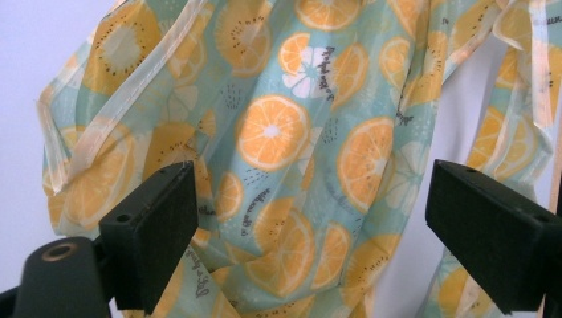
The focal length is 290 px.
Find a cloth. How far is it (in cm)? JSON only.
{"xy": [292, 153], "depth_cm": 19.3}
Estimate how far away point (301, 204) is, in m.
0.157
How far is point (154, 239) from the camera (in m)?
0.071
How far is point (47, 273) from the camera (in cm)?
5.5
